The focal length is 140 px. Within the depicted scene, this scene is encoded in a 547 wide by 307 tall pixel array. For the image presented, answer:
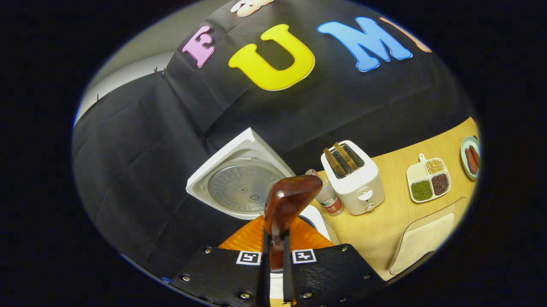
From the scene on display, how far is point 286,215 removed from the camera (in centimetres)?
8.0

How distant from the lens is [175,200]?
2.588 feet

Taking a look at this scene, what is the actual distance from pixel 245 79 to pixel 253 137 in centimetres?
45.0

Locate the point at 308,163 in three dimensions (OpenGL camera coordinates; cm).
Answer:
(16.6, -4.1, -65.3)

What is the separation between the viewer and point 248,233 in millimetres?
94

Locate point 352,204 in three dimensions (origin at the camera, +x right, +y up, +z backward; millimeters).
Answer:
(202, -143, -293)

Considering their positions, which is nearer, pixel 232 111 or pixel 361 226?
pixel 361 226

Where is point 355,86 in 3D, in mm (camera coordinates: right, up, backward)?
(298, 291, -376)

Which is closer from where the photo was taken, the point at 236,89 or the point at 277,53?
the point at 277,53

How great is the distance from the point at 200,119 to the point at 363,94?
0.836 metres

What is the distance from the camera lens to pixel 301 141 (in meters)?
0.600

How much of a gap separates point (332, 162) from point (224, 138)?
58.9cm

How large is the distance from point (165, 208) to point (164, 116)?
0.759 metres

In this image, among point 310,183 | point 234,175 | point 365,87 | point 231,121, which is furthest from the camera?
point 231,121

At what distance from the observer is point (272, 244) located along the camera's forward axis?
8.6 cm

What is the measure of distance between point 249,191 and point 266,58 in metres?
0.533

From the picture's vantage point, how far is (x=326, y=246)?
72 millimetres

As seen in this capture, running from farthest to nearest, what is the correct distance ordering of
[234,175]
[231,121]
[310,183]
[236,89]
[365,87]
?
[231,121] > [236,89] > [365,87] > [234,175] > [310,183]

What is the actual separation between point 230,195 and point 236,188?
31 mm

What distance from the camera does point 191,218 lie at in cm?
82.7

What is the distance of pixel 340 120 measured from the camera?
1.586 feet

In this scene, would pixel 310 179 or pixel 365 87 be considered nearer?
pixel 310 179

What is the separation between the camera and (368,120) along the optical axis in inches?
17.17
